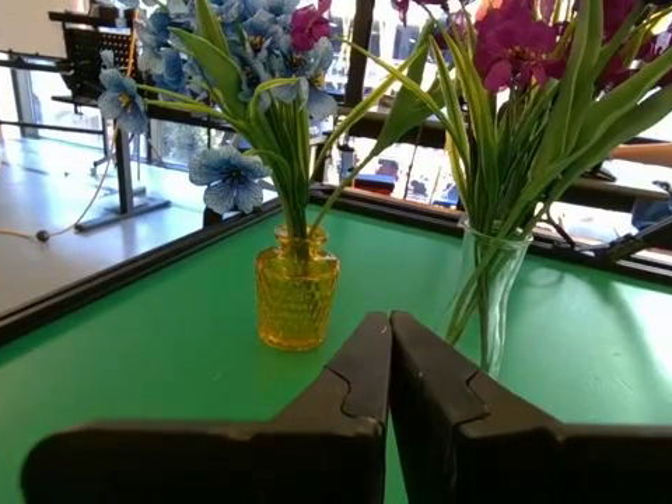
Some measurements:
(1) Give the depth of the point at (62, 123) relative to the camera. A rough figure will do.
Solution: around 413 centimetres
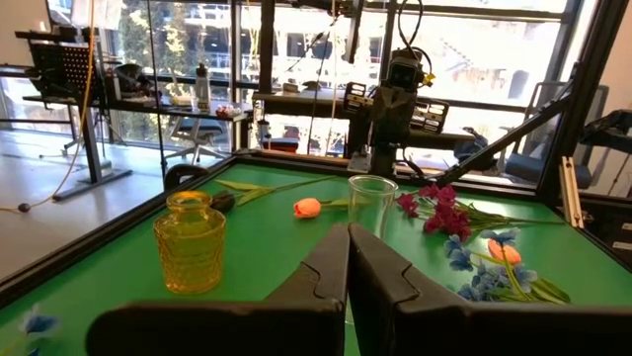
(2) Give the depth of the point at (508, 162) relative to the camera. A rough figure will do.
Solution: around 247 centimetres
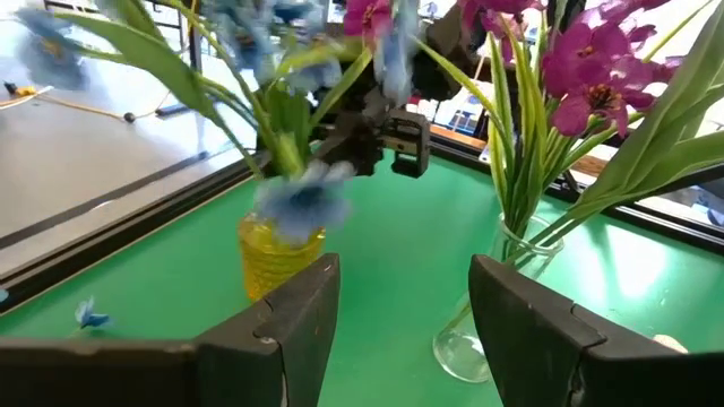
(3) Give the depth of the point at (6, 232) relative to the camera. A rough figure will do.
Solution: around 152 centimetres
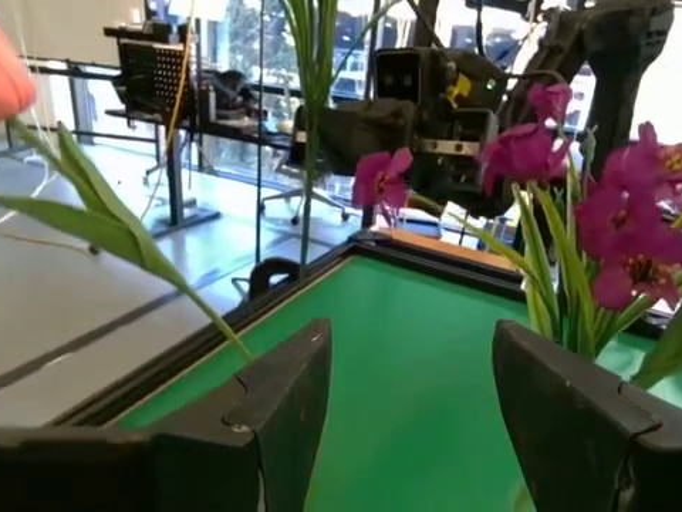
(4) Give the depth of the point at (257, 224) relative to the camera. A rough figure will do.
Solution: around 322 centimetres
